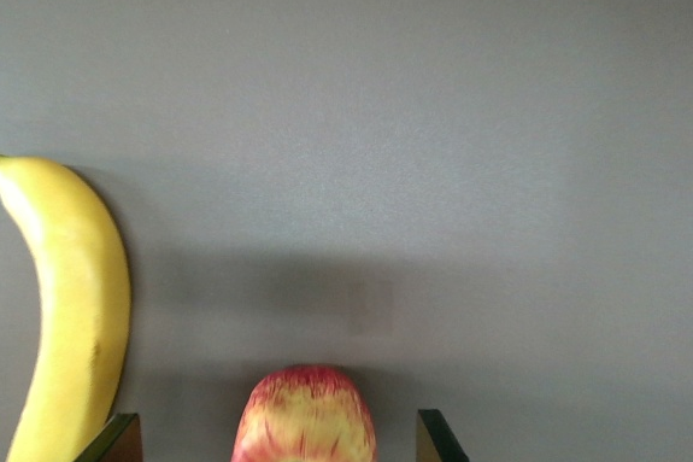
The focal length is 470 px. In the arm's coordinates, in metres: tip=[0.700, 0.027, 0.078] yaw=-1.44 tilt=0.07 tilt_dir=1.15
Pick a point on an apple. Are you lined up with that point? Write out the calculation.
Apple: at (301, 452)
Where the gripper would land: (296, 370)
Gap right in the image ≈ 0.004 m
Gap up in the image ≈ -0.026 m
Image right, in the arm's axes = (cos(yaw), sin(yaw)) = (cos(-1.44), sin(-1.44)) = (0.130, -0.991)
Image up, in the arm's axes = (-sin(yaw), cos(yaw)) = (0.991, 0.130)
Move = gap right × image right + gap up × image up = 0.004 × (0.130, -0.991) + (-0.026) × (0.991, 0.130) = (-0.025, -0.007) m
Goal = tip + move = (0.700, 0.027) + (-0.025, -0.007) = (0.675, 0.020) m
Distance to move = √((-0.025)² + (-0.007)²) = 0.026 m
Lined up (within 0.02 m)? 0.026 ≥ 0.02, so no
